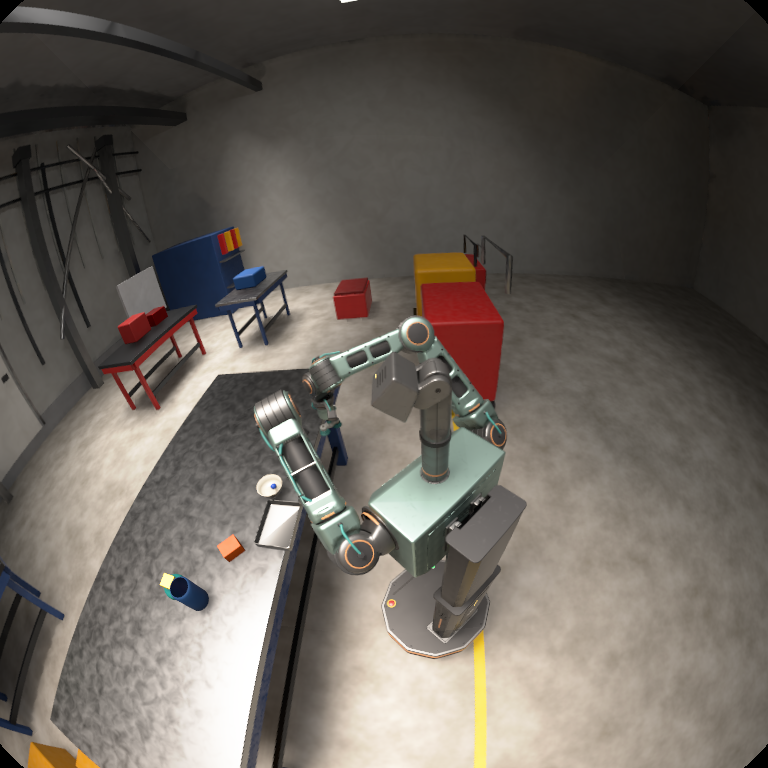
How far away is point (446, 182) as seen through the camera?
5176 millimetres

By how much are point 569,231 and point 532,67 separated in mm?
3646

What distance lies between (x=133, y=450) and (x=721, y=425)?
675.0cm

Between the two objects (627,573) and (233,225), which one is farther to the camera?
(233,225)

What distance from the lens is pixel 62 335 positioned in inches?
129.77

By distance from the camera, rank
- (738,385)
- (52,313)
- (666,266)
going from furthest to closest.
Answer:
(666,266)
(52,313)
(738,385)

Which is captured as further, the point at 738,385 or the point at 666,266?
the point at 666,266

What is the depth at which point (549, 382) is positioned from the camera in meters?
3.093

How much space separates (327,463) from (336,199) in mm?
5246

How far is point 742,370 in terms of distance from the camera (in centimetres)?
267.8

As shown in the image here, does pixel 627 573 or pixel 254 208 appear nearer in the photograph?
pixel 627 573

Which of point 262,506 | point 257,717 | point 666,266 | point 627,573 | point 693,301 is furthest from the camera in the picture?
point 666,266

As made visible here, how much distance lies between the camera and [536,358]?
348.1 centimetres

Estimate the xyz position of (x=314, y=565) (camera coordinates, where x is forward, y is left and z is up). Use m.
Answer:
(1.639, 0.412, -1.075)

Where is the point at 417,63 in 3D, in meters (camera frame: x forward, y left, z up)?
(3.701, -0.620, 5.930)

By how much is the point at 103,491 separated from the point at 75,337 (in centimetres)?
331.4

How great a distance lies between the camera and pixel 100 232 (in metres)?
4.214

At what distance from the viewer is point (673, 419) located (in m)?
2.338

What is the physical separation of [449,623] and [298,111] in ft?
23.938

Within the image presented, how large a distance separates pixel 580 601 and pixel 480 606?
2.398 feet

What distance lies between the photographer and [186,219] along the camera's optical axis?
5.675 metres

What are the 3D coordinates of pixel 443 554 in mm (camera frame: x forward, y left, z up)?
(751, -158, -453)

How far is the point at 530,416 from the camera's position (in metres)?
2.730
